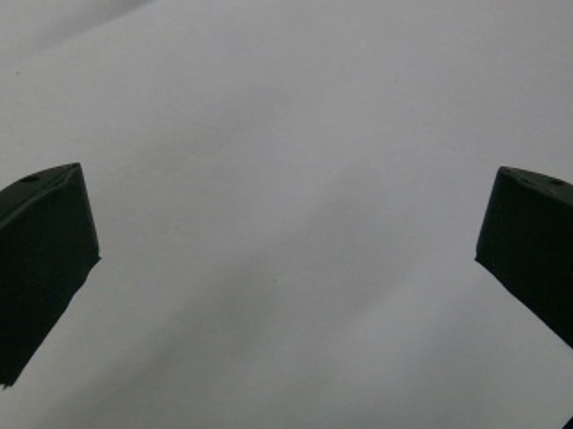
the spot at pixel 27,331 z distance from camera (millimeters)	64
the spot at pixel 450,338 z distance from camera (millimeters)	150
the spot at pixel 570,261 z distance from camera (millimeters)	66
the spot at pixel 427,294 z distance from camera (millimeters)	156
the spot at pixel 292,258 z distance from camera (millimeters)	158
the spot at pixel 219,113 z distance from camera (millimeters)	185
